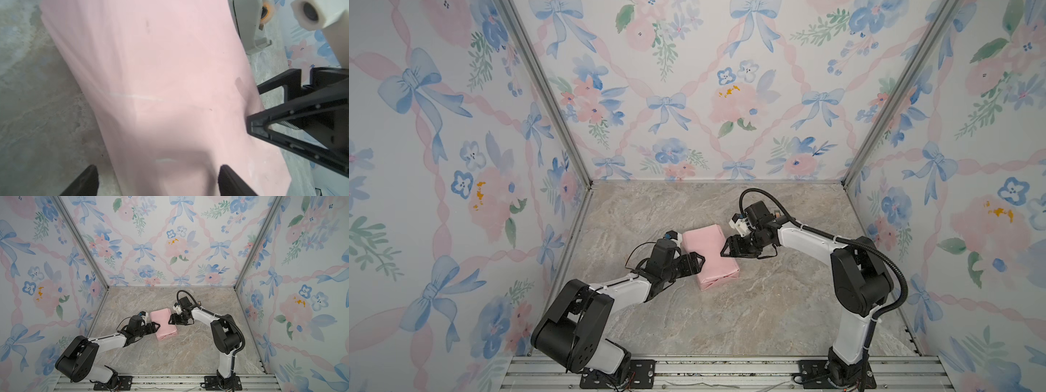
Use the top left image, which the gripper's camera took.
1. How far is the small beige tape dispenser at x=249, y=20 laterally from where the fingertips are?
right 19.2 cm
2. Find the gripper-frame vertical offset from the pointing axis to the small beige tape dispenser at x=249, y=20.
up 4.6 cm
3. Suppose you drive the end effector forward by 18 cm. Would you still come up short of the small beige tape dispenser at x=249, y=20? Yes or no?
yes
